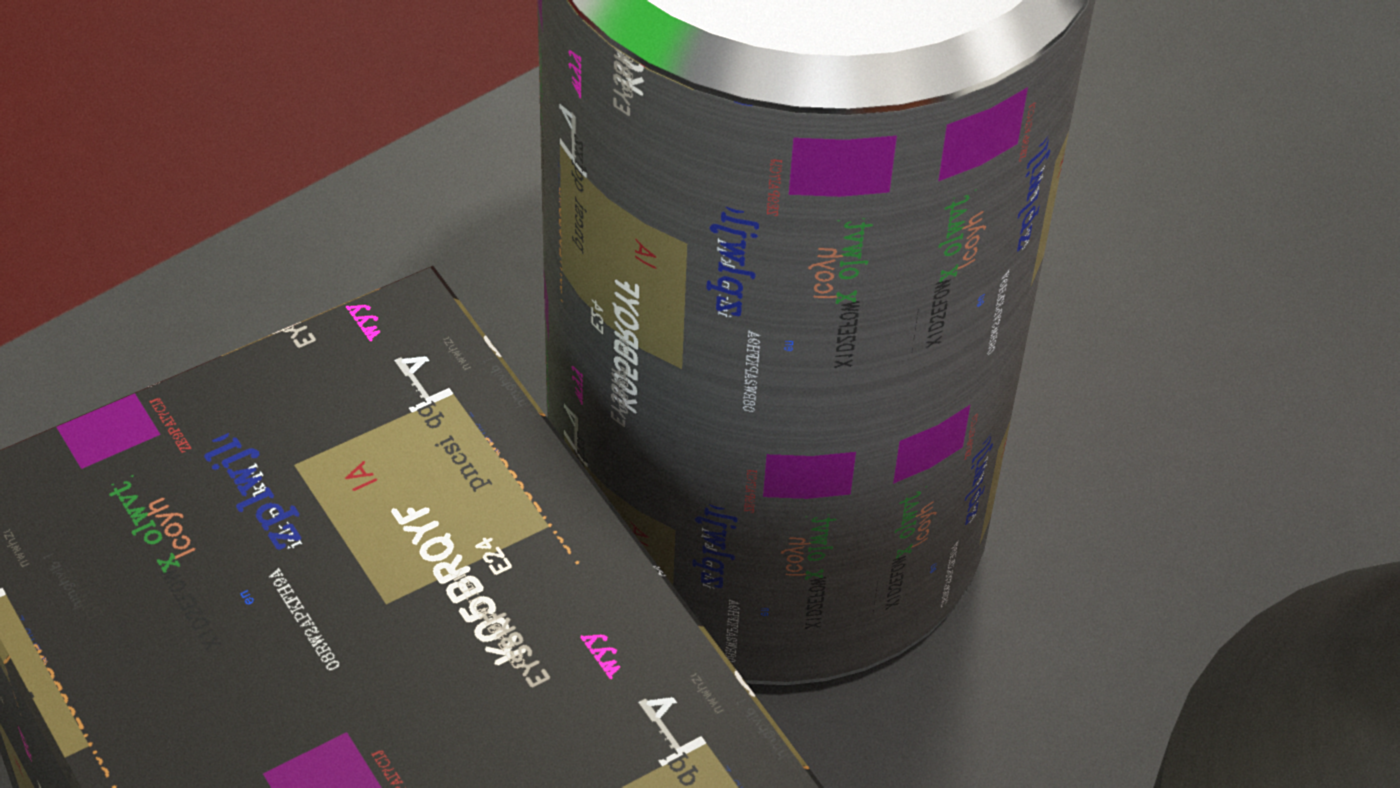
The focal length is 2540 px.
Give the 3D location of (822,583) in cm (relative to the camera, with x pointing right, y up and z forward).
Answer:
(1.7, -2.6, 34.4)

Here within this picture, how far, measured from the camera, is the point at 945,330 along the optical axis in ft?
1.017

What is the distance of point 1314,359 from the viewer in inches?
16.13

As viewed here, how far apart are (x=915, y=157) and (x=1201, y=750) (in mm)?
80

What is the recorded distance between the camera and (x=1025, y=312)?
328mm

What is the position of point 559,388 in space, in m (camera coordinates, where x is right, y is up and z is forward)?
(-0.019, 0.001, 0.344)

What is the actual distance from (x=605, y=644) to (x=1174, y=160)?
0.640 feet

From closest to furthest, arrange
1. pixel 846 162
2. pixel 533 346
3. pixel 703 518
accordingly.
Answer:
pixel 846 162
pixel 703 518
pixel 533 346

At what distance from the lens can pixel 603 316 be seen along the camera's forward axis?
0.317 meters

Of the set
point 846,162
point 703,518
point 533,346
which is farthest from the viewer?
point 533,346

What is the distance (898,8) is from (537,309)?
0.144m

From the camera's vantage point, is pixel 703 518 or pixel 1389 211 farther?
pixel 1389 211

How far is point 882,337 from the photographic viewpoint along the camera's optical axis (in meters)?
0.306

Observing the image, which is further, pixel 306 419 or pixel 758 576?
pixel 758 576

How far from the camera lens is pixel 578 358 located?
33.0 centimetres

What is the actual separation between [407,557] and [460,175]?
0.507ft

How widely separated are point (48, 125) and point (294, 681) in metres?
1.101

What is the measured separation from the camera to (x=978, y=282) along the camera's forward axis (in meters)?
0.307

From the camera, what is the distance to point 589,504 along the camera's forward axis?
0.955 feet

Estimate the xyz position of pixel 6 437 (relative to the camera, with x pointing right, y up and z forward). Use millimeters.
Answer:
(-107, -7, 391)

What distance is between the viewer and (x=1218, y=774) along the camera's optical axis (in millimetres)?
228
